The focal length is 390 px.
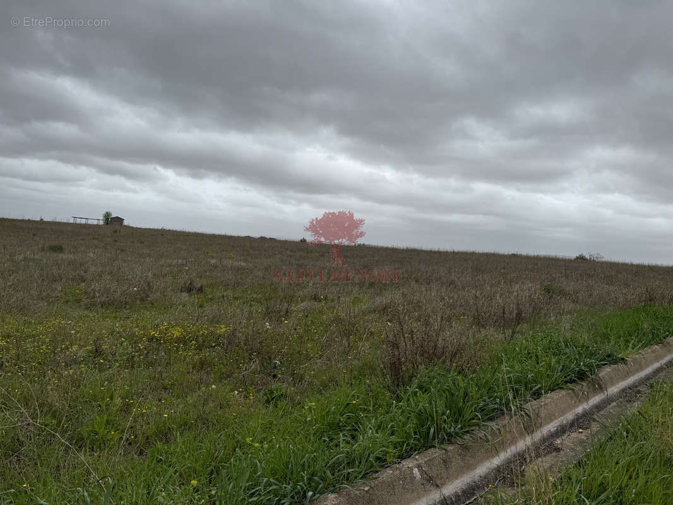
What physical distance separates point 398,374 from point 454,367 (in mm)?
623

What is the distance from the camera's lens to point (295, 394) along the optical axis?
4109mm

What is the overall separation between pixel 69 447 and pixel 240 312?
4229 millimetres

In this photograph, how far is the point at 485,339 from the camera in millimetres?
5883

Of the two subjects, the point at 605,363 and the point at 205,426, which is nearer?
the point at 205,426

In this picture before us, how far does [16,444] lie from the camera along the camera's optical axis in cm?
304

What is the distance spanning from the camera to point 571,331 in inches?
242

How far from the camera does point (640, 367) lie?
210 inches

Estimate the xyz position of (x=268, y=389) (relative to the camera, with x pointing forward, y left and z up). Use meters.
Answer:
(4.18, 0.72, -1.45)

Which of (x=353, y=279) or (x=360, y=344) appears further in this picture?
(x=353, y=279)

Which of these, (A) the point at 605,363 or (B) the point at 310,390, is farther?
(A) the point at 605,363

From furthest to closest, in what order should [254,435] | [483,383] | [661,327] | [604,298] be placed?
[604,298]
[661,327]
[483,383]
[254,435]

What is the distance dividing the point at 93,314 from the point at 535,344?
7.63 m

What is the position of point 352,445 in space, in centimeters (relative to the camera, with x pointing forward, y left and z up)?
(300, -12, -148)

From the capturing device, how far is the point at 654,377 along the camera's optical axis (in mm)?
5270

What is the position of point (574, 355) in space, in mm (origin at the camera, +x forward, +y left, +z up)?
(4898, -2968, -1286)

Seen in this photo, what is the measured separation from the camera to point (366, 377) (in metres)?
4.43

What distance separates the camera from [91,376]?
4.25 m

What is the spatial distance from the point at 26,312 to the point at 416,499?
7609mm

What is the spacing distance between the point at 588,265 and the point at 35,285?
86.3ft

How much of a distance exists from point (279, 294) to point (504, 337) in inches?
212

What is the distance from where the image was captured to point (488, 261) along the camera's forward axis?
2247cm

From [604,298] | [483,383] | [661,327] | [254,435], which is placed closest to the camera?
[254,435]
